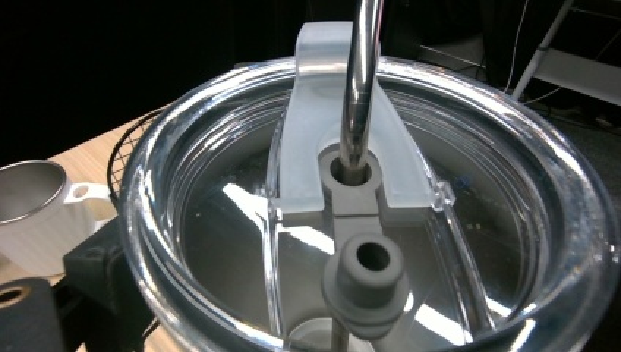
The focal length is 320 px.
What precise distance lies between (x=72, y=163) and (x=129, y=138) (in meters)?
0.087

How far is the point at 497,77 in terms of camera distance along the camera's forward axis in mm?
1830

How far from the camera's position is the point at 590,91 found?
147.4cm

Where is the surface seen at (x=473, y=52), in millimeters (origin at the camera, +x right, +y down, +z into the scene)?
(1033, -779, 1995)

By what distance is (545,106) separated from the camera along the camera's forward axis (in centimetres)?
182.4

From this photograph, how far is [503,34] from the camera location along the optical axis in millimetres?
1704

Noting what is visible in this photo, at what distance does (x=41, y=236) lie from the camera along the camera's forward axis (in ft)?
1.008

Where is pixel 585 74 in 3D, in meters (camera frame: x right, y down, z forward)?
(1.282, -0.473, 1.474)

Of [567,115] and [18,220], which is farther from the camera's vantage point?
[567,115]

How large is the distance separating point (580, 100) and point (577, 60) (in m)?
0.447

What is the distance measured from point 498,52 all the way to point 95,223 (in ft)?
6.722

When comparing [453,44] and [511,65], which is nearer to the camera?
[511,65]

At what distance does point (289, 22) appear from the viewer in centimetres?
156.0

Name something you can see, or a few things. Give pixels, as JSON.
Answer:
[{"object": "clear lid", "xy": [366, 206]}, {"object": "metal straw", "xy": [363, 72]}]

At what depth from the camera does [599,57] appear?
1475 millimetres

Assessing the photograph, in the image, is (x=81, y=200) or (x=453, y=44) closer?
(x=81, y=200)

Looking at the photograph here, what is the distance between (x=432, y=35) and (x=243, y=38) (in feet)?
4.346

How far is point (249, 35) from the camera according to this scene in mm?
1492
